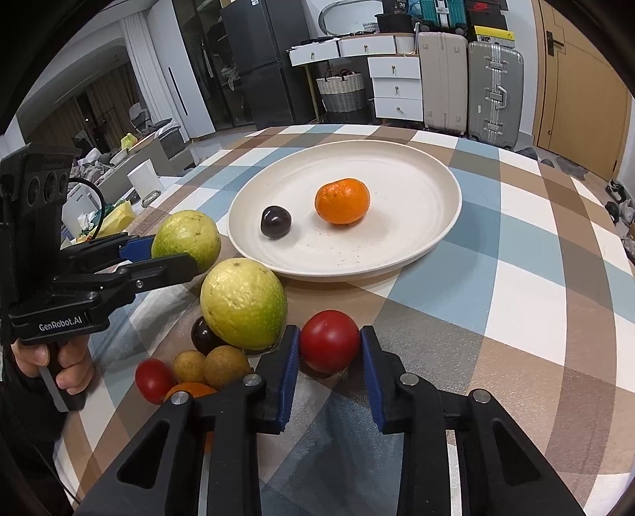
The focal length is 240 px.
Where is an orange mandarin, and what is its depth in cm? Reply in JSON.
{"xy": [342, 200], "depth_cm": 16.4}
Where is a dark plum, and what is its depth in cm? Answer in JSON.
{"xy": [276, 221], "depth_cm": 18.3}
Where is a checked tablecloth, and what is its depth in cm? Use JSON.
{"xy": [516, 278], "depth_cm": 13.4}
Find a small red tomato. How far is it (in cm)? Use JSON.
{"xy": [154, 379], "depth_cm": 10.8}
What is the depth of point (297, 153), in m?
0.250
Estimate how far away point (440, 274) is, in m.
0.150
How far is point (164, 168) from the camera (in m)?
1.012
